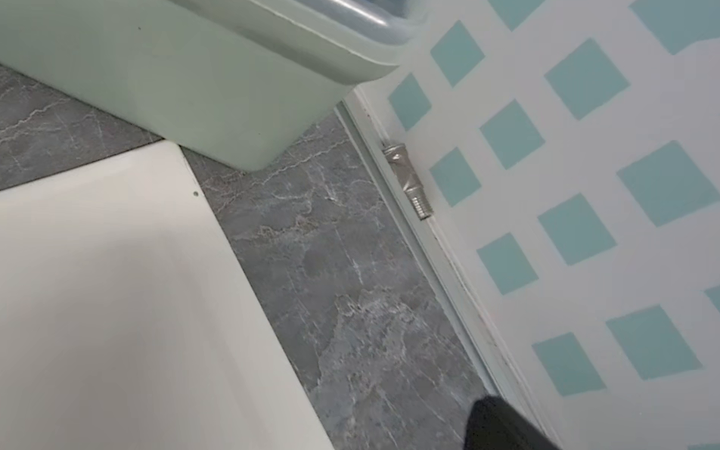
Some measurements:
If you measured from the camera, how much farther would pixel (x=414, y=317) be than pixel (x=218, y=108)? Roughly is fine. approx. 9 cm
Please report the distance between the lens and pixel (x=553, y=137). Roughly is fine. approx. 32 cm
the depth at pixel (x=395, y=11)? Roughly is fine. approx. 20 cm
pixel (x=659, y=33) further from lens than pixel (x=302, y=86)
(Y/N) Y
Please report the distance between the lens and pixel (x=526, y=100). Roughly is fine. approx. 32 cm
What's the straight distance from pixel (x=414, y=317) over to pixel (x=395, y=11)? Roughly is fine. approx. 16 cm
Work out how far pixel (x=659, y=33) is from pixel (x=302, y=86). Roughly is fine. approx. 17 cm
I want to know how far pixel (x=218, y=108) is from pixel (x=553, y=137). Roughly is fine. approx. 19 cm
